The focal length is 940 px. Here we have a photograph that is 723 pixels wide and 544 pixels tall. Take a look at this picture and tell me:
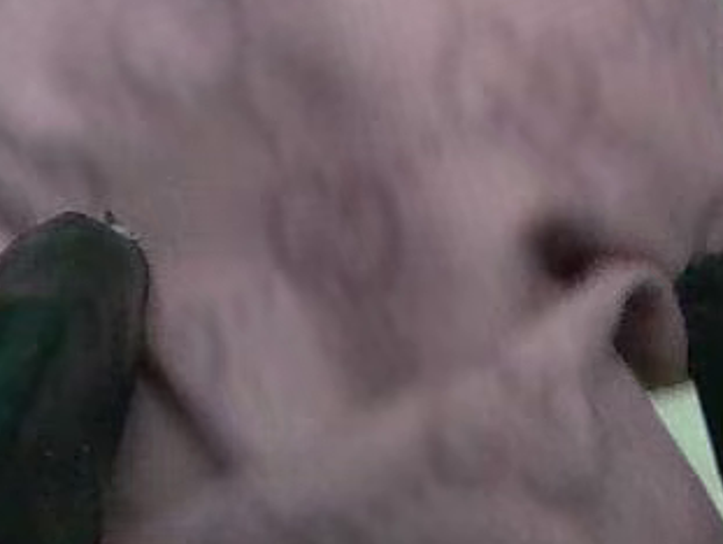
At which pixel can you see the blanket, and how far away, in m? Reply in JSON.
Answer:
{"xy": [521, 466], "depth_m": 0.080}

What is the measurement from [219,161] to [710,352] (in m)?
0.052

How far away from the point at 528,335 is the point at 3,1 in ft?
0.240

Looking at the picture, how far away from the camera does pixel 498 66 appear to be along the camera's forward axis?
9.6 cm

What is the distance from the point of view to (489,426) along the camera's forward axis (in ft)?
0.266

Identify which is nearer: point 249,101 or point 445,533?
point 445,533

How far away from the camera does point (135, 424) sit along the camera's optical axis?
8.9 cm

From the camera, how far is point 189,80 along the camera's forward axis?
102 mm

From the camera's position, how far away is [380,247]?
0.092 m

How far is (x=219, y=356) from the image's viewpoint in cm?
9.2

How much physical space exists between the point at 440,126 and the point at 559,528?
3.9 centimetres

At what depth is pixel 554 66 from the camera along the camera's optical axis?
9.7 cm

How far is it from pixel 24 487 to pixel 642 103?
0.226 ft

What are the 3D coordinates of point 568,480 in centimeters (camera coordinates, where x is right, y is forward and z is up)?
(1.7, 8.1, -1.7)

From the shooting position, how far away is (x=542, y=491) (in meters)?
0.080

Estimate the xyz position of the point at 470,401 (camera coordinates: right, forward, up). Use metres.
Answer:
(0.009, 0.082, -0.011)

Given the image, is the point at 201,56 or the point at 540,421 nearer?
the point at 540,421

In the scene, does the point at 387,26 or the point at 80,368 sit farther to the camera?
the point at 387,26
